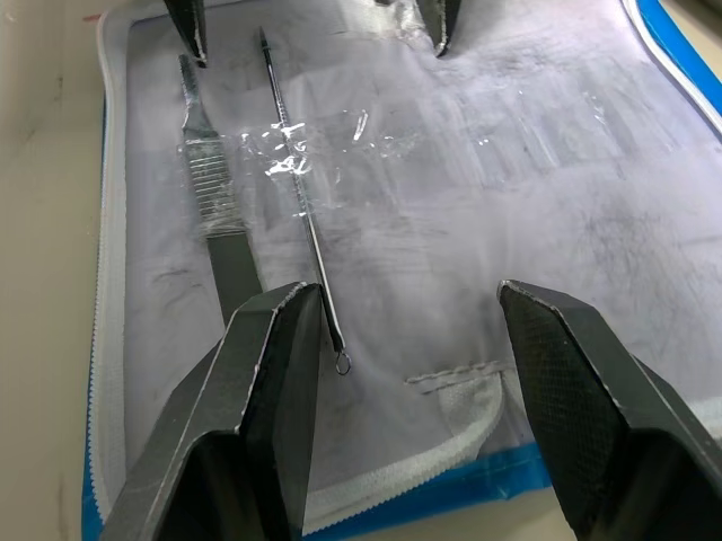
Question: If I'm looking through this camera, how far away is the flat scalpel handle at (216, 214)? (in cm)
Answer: 11.8 cm

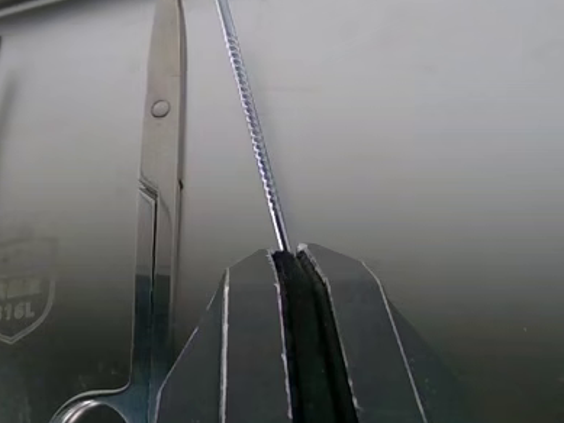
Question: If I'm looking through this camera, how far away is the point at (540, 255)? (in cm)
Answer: 11.1 cm

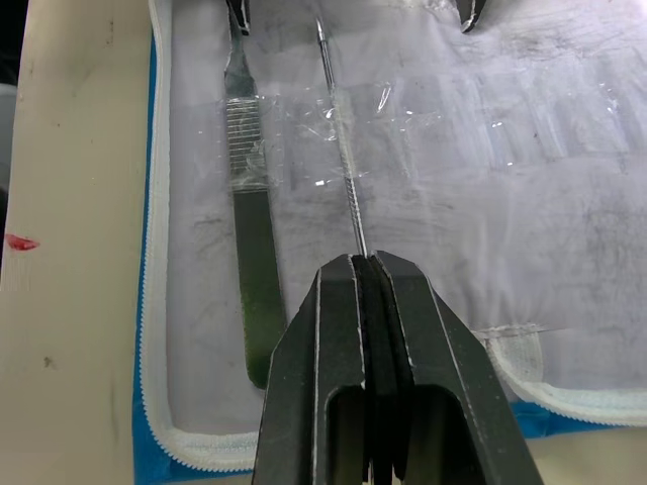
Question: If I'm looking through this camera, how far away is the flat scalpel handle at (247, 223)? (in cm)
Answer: 11.4 cm

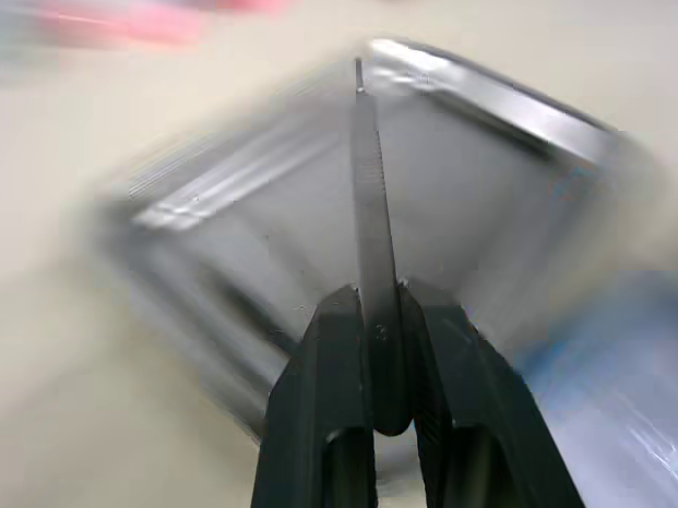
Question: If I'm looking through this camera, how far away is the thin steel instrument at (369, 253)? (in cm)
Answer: 10.2 cm

